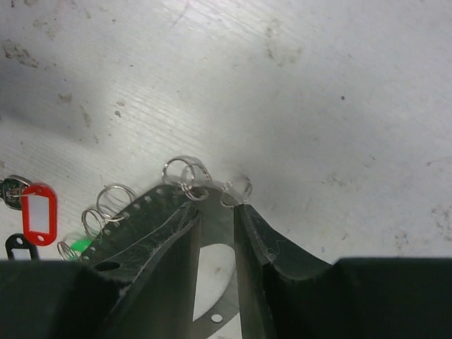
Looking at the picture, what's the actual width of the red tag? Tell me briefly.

The true width of the red tag is 2.4 cm.

